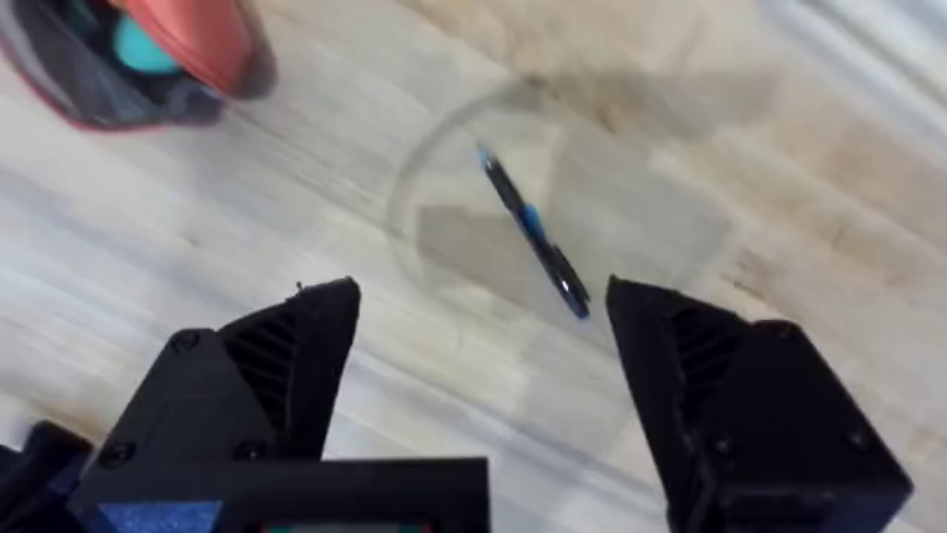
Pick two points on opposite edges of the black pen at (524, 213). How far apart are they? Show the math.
Real size ≈ 13.7 cm
Endpoints: (482, 146), (587, 314)
Size in the image = √((587 - 482)² + (314 - 146)²) = 198 px
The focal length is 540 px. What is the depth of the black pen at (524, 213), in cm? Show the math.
Depth = focal length · real size / size in the image = 540 · 13.7 / 198 = 37.4 cm
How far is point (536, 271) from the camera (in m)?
0.381
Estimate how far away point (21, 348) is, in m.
0.411
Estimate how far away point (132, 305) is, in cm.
39.8
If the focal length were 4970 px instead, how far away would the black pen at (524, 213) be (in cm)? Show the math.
Depth = focal length · real size / size in the image = 4970 · 13.7 / 198 = 343.9 cm
